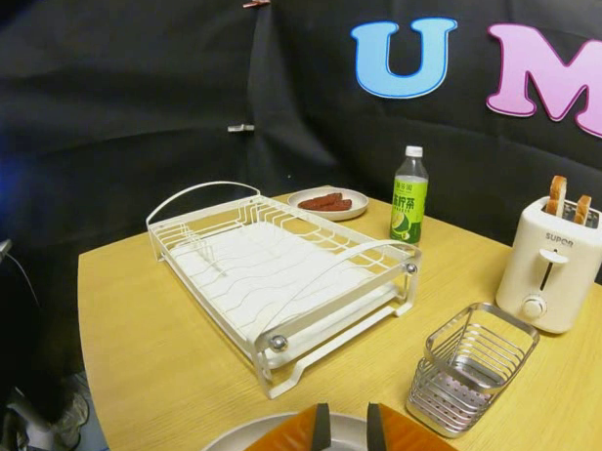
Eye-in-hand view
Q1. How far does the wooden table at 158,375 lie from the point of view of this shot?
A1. 29.2 centimeters

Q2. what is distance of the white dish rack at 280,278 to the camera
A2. 45.6 centimeters

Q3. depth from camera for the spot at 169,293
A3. 45.6 centimeters

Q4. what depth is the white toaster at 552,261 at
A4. 27.1 centimeters

